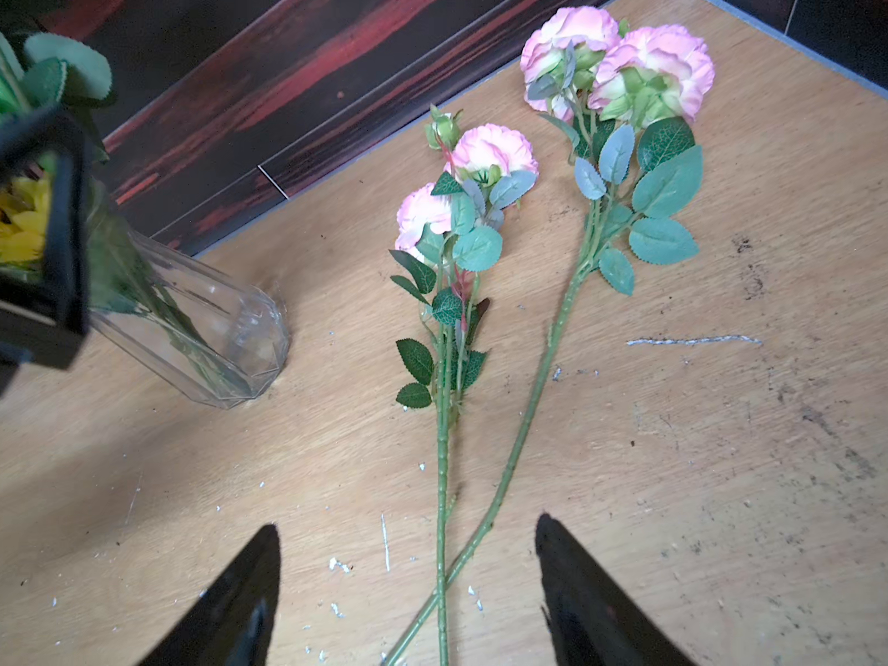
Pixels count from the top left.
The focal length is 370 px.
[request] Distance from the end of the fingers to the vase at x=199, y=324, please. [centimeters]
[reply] About 27.4 centimeters straight-line.
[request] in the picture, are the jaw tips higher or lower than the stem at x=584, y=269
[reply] In the picture, the jaw tips appear lower than the stem at x=584, y=269.
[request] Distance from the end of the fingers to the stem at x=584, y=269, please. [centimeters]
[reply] About 22.2 centimeters straight-line.
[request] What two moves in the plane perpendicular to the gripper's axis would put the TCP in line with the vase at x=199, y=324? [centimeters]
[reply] Move the gripper 16.7 centimeters to the left and 4.5 centimeters down.
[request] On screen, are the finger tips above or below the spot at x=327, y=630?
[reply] The finger tips appear above the spot at x=327, y=630 in the photo.
